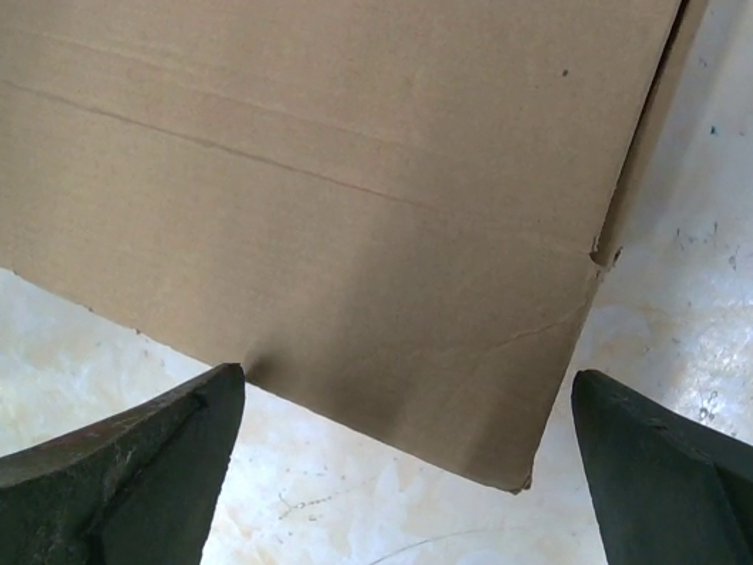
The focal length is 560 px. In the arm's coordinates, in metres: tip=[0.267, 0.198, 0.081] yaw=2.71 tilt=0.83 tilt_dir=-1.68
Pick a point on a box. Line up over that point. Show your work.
Box: pixel (328, 177)
Spot straight below the gripper: (401, 386)
Gap right in the picture ~ -0.018 m
Gap up in the picture ~ 0.054 m
Picture right, in the arm's axes = (cos(yaw), sin(yaw)) = (cos(2.71), sin(2.71)) = (-0.908, 0.418)
Picture up, in the arm's axes = (-sin(yaw), cos(yaw)) = (-0.418, -0.908)
Move = gap right * picture right + gap up * picture up = -0.018 * (-0.908, 0.418) + 0.054 * (-0.418, -0.908) = (-0.006, -0.057) m
Goal = tip + move = (0.267, 0.198) + (-0.006, -0.057) = (0.261, 0.141) m
Distance to move = sqrt((-0.006)**2 + (-0.057)**2) = 0.057 m
Lined up before the move (within 0.02 m)? 0.057 >= 0.02, so no
